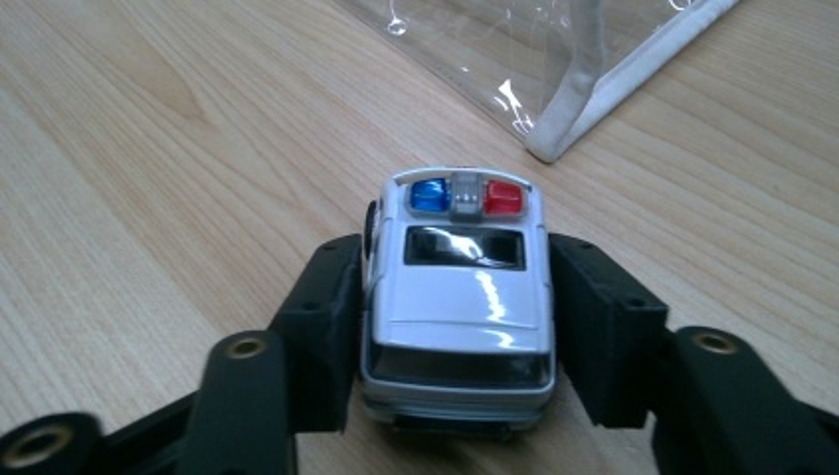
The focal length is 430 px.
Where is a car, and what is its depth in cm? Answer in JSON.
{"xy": [458, 351], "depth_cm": 7.0}
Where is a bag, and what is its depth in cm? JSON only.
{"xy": [547, 60], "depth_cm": 16.0}
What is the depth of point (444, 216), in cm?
8.4
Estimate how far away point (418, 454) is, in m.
0.094
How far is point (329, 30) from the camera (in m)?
0.171
